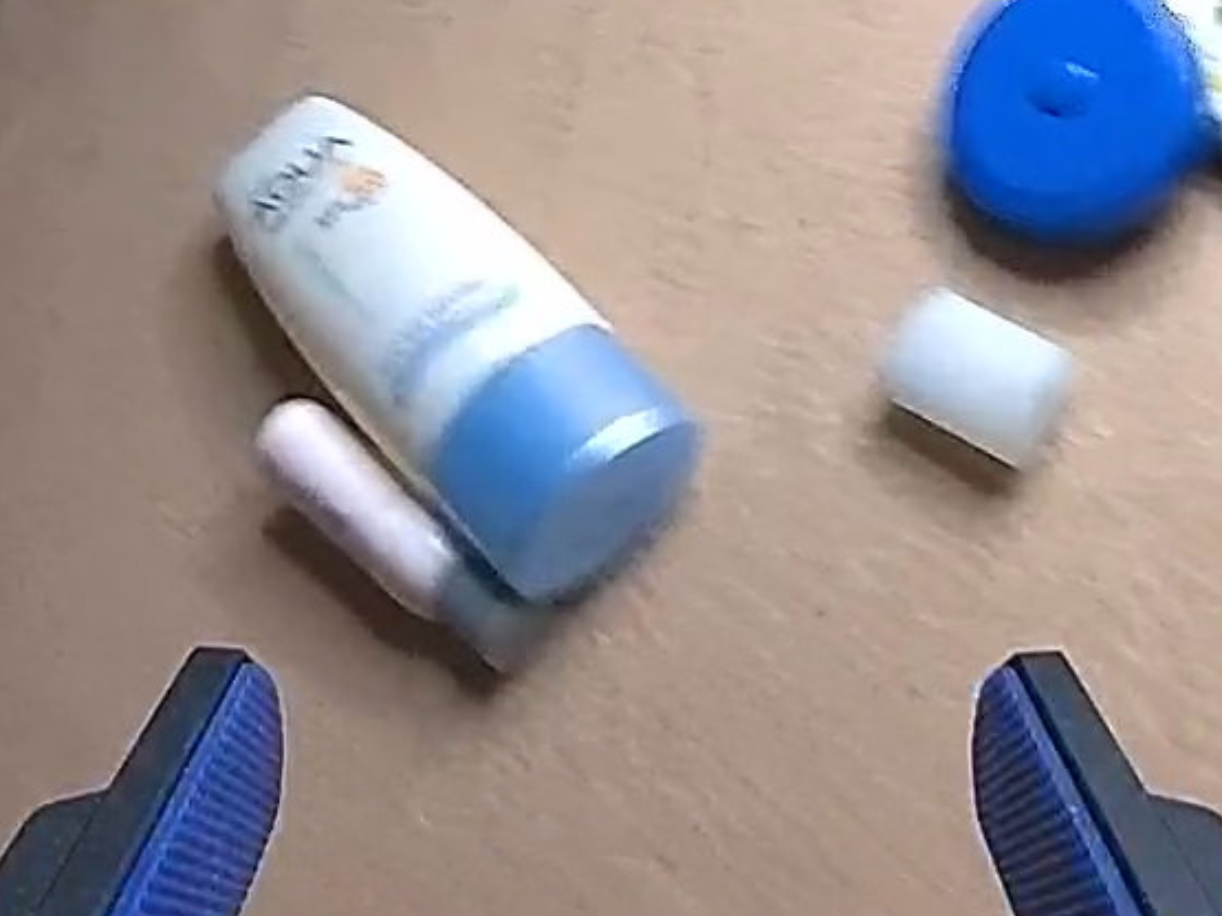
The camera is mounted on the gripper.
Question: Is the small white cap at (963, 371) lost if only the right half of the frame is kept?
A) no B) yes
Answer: A

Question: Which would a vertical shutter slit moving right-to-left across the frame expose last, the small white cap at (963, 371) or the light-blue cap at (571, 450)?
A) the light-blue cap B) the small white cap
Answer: A

